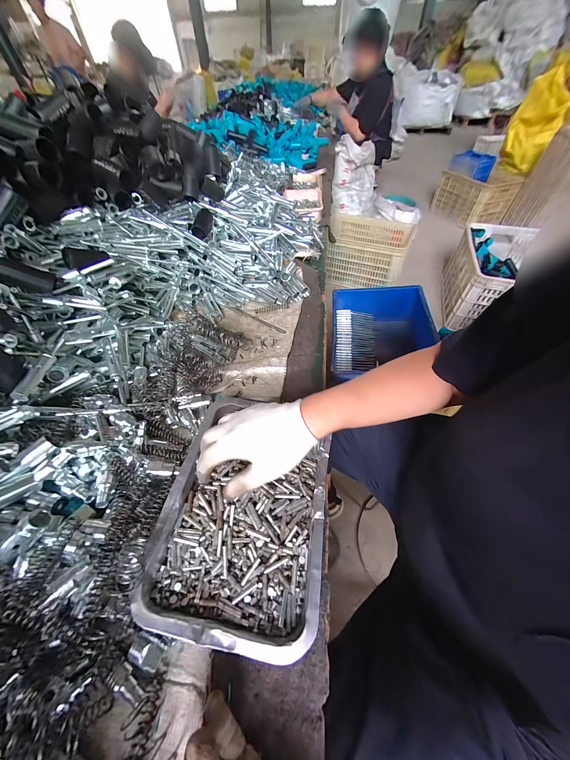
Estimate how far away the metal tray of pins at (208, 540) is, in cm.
29.5
